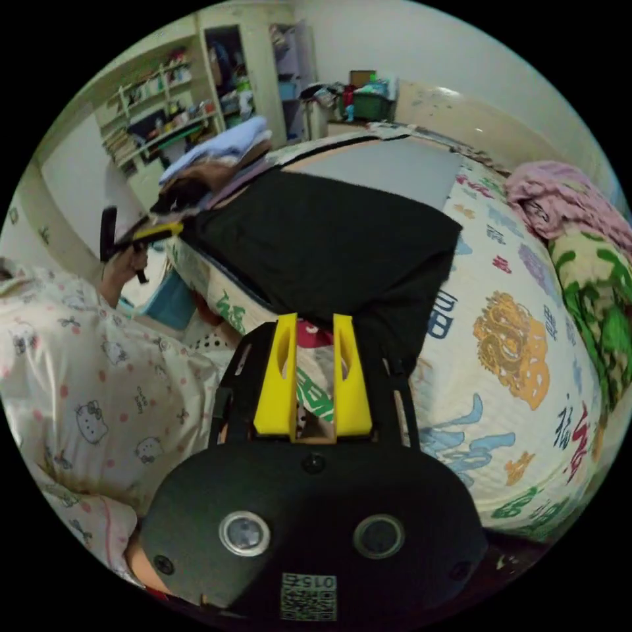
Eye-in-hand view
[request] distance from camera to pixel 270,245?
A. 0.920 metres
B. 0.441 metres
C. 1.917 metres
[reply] B.
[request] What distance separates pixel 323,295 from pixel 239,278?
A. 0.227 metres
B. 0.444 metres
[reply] A.
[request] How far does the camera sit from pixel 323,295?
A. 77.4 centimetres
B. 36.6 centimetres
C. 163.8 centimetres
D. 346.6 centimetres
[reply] B.
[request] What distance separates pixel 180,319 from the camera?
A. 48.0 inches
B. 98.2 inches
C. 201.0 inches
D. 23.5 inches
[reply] A.
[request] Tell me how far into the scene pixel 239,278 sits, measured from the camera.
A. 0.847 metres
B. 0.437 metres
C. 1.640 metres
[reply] B.
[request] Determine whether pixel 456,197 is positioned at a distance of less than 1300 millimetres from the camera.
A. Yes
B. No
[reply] A.
